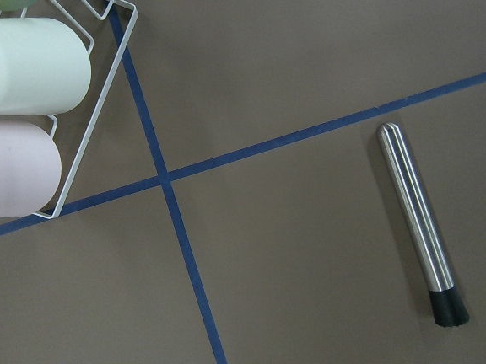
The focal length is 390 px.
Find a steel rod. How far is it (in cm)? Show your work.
Position in the image: (417, 212)
Edge pixels: (384, 123), (454, 326)
Size in the image = sqrt((454 - 384)^2 + (326 - 123)^2) = 215 px
Real size: about 21.3 cm
Distance = focal length * real size / size in the image = 390 * 21.3 / 215 = 38.6 cm
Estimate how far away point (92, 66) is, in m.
0.401
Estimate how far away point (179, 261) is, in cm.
39.4
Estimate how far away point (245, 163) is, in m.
0.405
